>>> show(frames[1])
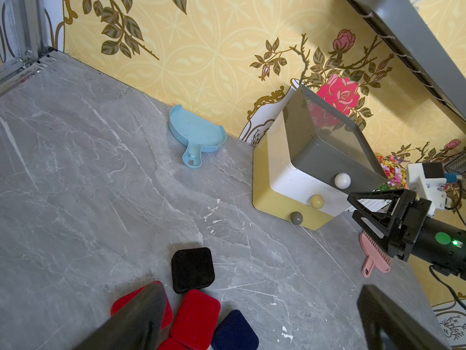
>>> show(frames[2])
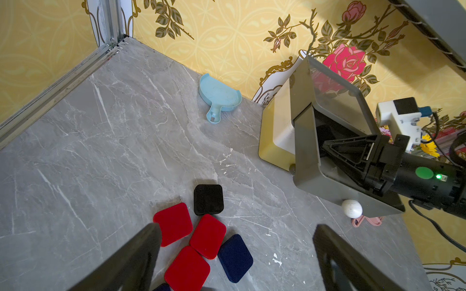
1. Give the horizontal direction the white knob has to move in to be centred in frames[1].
left
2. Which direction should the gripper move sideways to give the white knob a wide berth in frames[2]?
left
